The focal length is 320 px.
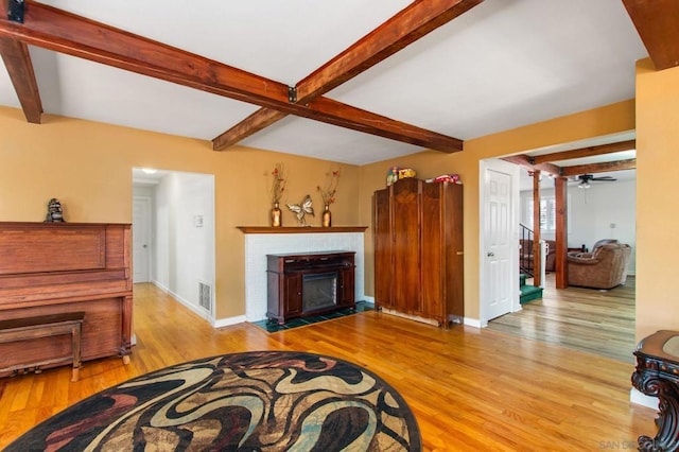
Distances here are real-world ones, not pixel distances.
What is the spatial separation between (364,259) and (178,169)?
11.2 feet

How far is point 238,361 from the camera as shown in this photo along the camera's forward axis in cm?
312

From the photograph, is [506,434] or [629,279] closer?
[506,434]

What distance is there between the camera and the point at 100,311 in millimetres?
3195

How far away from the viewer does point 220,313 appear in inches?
171

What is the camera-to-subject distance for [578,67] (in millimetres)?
2377

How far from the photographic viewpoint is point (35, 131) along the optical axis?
314 centimetres

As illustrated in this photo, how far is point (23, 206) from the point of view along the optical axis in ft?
10.1

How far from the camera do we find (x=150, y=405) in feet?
7.55

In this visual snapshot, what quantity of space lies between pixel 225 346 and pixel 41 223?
6.85ft

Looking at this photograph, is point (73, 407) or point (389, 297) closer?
point (73, 407)

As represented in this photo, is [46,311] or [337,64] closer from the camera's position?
[337,64]

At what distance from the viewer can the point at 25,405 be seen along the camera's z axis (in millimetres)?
2355

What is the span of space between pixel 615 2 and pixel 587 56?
62 cm

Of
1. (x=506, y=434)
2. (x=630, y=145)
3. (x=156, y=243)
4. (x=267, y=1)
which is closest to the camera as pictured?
(x=267, y=1)

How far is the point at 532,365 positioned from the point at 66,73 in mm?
4640

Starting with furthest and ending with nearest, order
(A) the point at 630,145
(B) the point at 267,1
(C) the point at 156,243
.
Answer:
(C) the point at 156,243 > (A) the point at 630,145 > (B) the point at 267,1

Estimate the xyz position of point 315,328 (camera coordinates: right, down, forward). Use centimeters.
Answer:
(-32, 136, 422)

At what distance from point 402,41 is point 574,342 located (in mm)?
3749

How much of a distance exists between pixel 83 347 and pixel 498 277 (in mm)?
5027

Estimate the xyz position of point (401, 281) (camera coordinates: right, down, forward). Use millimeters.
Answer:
(906, 813, 4648)

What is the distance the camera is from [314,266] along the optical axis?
15.6ft

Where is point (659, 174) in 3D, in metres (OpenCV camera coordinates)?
(2.27, -0.36, 2.26)
